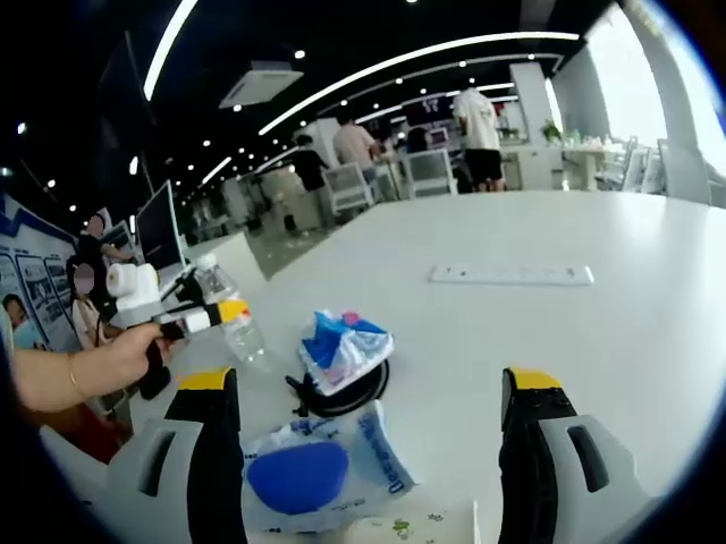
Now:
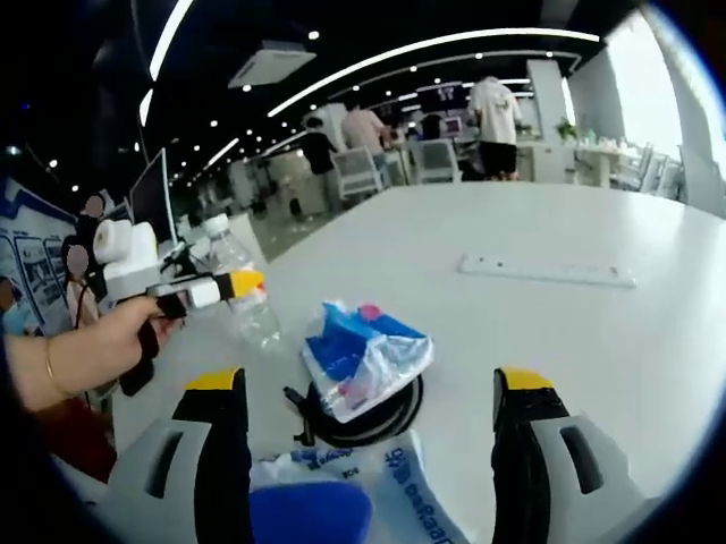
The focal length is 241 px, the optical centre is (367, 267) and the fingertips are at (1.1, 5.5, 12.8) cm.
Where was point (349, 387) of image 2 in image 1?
[330, 369]
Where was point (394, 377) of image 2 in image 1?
[363, 362]
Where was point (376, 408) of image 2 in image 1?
[352, 385]
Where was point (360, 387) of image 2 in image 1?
[337, 368]
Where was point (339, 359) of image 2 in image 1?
[327, 353]
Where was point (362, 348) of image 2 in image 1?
[338, 340]
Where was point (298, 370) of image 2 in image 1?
[296, 363]
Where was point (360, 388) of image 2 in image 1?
[338, 369]
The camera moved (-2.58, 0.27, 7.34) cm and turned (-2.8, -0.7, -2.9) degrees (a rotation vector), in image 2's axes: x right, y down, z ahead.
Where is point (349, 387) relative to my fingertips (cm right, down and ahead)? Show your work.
Match in image 1: (330, 369)
Lens distortion: small
Corrected for the turn = (330, 369) rotated by (2.8, 0.7, 2.9) degrees = (329, 353)
Shift in y = 353 - 387 = -34 px
Pixels from centre = 353 - 267 = 86 px
Depth = (focal length · move down - pixels from centre · move ahead) / shift = (241 · 0.27 - 86 · 7.34) / (-34) = (65.07 - 631.24) / (-34) = -566.17 / (-34) = 16.7 cm
Right of the camera ≈ -1.4 cm
Down from the camera ≈ 9.2 cm
From the fingertips = (right, down, depth) - fingertips = (-1.4, 9.2, 16.7) - (1.1, 5.5, 12.8) = (-2.5, 3.7, 3.9) cm
Between the fingers? no
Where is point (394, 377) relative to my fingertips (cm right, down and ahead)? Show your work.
Match in image 1: (363, 362)
Lens distortion: too large to triangulate
Depth ≈ 16.3 cm
Right of the camera ≈ 1.9 cm
Down from the camera ≈ 8.1 cm
From the fingertips = (right, down, depth) - fingertips = (1.9, 8.1, 16.3) - (1.1, 5.5, 12.8) = (0.8, 2.6, 3.5) cm
Between the fingers? no
